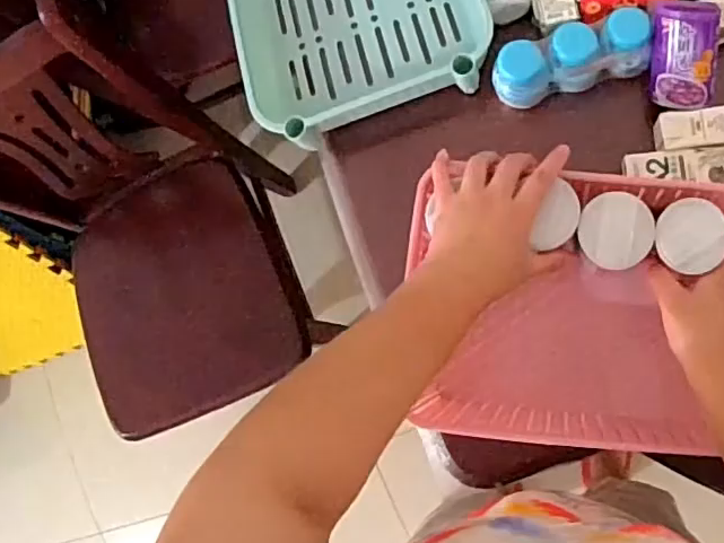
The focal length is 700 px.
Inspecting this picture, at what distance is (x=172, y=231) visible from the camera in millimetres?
1135

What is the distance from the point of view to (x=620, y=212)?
554 mm

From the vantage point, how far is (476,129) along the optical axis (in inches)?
29.38

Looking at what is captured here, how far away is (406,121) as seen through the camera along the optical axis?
75.6 cm

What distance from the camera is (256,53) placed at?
74.6cm

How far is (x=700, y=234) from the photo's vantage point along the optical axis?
53.2 centimetres

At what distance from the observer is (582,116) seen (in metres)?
0.711
